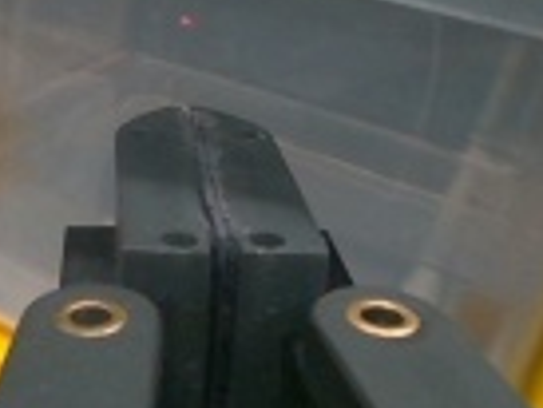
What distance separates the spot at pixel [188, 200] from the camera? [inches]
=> 3.6 in
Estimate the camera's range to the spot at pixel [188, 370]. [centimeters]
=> 8.5 cm
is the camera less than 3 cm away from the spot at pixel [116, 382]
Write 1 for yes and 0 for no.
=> 0
